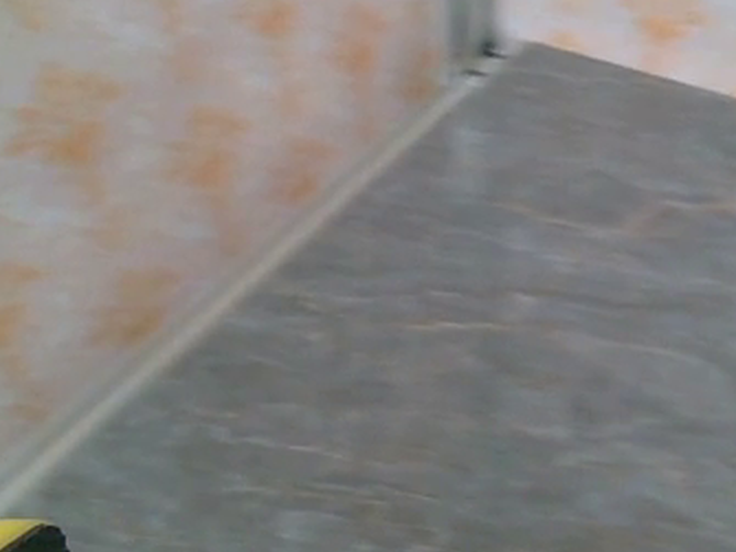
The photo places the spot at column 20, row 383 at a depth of 44.4 cm.
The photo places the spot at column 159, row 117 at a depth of 45.7 cm.
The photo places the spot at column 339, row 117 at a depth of 58.5 cm.
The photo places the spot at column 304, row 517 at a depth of 35.7 cm.
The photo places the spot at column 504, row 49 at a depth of 65.3 cm.
